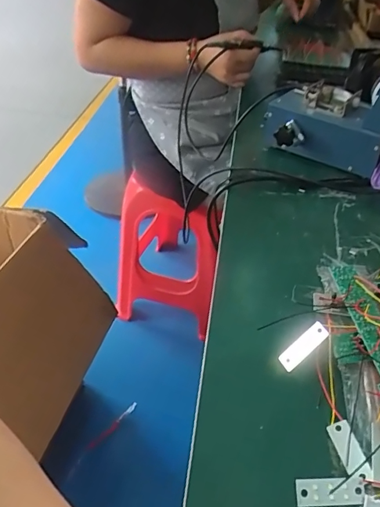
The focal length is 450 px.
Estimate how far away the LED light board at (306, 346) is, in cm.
37.2
